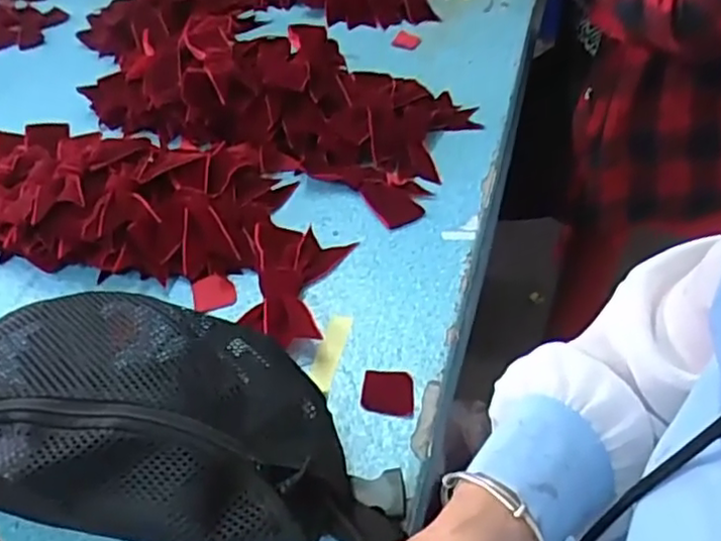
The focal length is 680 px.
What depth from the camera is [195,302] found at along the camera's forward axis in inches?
20.93

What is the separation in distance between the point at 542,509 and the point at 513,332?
1.15 meters

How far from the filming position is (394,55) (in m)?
0.82

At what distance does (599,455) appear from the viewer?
0.34 metres

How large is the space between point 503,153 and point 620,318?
294 millimetres

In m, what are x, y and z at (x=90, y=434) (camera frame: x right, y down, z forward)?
(-0.141, 0.085, 0.354)

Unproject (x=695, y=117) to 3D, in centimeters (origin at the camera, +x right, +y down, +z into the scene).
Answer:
(38.6, -17.6, 78.4)

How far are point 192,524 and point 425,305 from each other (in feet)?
0.76

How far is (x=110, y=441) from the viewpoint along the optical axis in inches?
13.87

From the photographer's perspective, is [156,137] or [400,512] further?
[156,137]

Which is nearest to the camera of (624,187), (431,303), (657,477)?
(657,477)

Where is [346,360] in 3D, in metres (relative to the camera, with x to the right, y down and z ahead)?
(-0.009, 0.063, 0.473)

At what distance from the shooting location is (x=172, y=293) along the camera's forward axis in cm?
54.1

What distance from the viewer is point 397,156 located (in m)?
0.63

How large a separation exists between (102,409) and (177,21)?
0.69 metres

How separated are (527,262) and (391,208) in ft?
2.87

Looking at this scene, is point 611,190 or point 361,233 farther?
point 611,190

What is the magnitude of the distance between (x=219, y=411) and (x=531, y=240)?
3.608 feet

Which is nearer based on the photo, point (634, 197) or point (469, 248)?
point (469, 248)

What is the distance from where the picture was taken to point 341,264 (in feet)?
1.79

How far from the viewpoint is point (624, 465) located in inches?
13.71

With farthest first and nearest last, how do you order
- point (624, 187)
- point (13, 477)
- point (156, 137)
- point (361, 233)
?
point (624, 187)
point (156, 137)
point (361, 233)
point (13, 477)

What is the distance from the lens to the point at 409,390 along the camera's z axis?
17.72 inches
